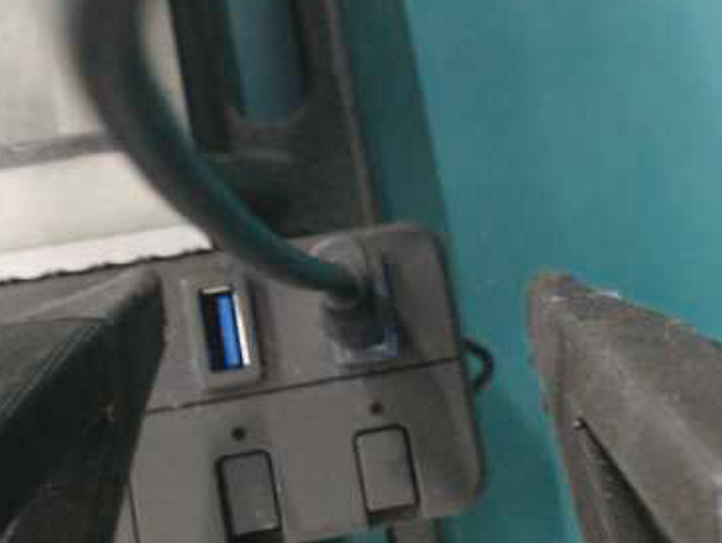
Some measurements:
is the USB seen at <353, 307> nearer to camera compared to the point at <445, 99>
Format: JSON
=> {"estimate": true}
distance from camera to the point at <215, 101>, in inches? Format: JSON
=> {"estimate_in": 10}
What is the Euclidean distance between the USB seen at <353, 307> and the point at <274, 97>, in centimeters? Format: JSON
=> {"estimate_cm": 9}
